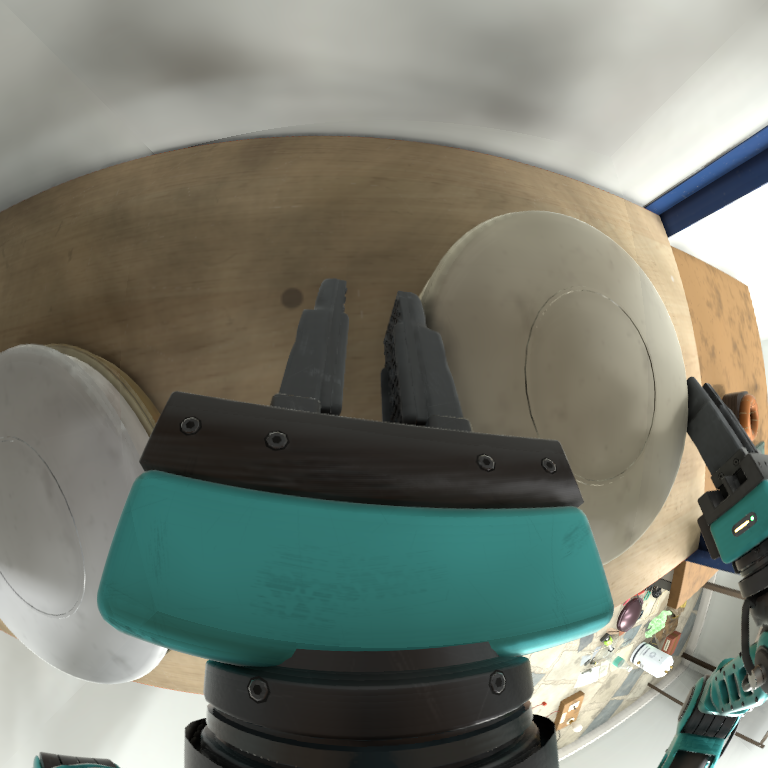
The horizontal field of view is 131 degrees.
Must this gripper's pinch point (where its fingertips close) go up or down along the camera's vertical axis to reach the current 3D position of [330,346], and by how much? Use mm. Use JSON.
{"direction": "down", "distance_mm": 21}

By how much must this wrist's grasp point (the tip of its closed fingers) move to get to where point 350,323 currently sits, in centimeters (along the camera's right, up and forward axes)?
(-1.3, 0.5, 5.7)

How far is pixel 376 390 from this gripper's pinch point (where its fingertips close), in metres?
0.066

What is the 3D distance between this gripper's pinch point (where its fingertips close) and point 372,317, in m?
0.060

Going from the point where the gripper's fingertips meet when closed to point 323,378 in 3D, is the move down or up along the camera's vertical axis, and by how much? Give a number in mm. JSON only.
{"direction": "down", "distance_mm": 31}

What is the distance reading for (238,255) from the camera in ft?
0.649

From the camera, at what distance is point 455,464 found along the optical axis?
66 mm

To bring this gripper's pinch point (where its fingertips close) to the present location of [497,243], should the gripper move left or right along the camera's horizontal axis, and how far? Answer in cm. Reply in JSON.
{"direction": "right", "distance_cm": 6.6}

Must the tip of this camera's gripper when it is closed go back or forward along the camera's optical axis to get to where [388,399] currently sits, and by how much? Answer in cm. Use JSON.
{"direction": "back", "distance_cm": 2.6}

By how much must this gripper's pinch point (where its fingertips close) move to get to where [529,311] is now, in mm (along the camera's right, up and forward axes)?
(80, 3, 3)

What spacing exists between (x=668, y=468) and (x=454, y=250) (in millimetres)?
197

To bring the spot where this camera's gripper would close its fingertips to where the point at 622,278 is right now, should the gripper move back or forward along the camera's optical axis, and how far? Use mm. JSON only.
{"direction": "forward", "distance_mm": 22}

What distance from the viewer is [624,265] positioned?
17.4 centimetres

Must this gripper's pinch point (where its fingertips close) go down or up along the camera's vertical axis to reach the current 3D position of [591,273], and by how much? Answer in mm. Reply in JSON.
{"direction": "up", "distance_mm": 33}

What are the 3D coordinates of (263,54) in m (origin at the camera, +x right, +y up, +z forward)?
(-0.080, 0.218, 0.135)

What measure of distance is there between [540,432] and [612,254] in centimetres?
13.5

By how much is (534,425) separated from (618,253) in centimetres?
14.1

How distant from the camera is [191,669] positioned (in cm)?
15.4

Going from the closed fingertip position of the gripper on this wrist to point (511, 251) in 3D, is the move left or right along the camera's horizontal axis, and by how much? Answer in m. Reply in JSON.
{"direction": "right", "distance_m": 0.074}

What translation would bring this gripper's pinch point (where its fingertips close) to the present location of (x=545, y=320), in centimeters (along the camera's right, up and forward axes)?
(8.9, -0.1, 0.4)
